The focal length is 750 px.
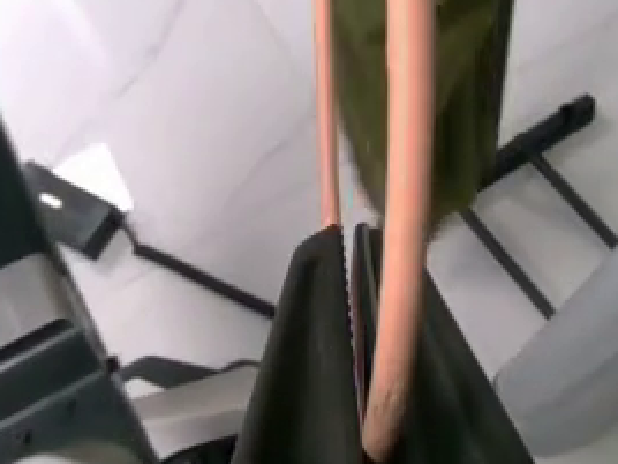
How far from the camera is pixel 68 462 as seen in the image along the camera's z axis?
39.7 centimetres

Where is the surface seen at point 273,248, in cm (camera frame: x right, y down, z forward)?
(-5.8, 2.6, 120.9)

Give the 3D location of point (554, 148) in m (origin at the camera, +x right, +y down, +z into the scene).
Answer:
(0.394, -0.133, 1.217)

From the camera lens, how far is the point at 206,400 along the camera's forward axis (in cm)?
83.3

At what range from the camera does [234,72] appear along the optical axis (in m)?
1.373

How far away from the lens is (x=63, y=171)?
132.0 centimetres

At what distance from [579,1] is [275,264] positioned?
0.708 m

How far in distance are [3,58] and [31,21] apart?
3.79 inches

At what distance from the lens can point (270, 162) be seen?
1.282 meters

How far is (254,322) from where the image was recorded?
1.149 m

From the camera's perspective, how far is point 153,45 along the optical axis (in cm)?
142.8

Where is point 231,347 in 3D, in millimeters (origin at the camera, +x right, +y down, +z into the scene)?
(-118, 176, 1137)

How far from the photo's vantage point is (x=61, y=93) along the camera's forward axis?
1405mm

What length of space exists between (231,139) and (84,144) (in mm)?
273

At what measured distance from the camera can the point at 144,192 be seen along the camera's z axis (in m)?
1.286
